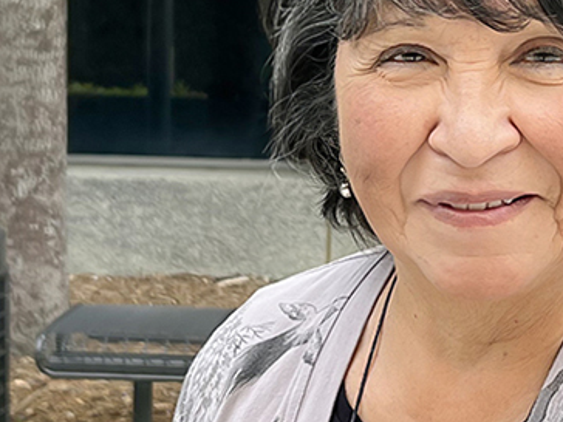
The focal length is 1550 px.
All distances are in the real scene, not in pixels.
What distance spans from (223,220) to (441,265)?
8.02 meters

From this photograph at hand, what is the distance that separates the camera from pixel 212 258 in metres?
9.65

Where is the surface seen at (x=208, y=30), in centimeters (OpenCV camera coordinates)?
(-47, -116, 1007)

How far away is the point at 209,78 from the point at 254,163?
0.63 metres

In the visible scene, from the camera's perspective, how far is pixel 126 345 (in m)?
7.10

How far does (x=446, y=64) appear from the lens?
1.56m

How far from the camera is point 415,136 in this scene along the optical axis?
160 cm

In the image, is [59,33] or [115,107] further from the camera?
[115,107]

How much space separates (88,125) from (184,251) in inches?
45.9

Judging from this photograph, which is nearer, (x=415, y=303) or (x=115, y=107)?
(x=415, y=303)

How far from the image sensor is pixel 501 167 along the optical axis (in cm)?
156

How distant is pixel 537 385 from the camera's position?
5.57 ft

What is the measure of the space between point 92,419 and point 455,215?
525cm

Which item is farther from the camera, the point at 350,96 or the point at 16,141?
the point at 16,141

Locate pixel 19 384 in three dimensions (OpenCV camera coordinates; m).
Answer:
(-1.17, 0.78, 7.07)

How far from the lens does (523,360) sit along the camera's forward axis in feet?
5.63

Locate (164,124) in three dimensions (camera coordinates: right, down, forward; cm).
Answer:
(-75, -56, 1015)

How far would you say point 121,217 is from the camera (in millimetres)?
9705

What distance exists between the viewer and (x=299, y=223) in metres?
9.57

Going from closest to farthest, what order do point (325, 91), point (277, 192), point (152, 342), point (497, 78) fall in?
point (497, 78) < point (325, 91) < point (152, 342) < point (277, 192)

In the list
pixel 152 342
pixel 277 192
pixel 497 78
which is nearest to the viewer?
pixel 497 78

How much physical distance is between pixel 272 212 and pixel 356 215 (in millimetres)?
7514

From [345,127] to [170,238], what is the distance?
26.4ft
